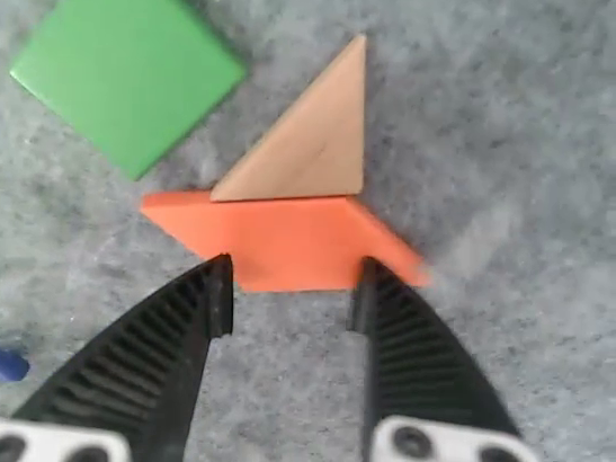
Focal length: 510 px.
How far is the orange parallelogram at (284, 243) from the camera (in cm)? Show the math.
Actual size ≈ 6.1 cm
Edge pixels: (178, 239), (410, 248)
Size in pixels = sqrt((410 - 178)^2 + (248 - 239)^2) = 232 px
Depth = focal length * actual size / size in pixels = 510 * 6.1 / 232 = 13.4 cm
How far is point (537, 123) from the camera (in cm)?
12.4
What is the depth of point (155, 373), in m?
0.090
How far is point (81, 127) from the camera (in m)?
0.118
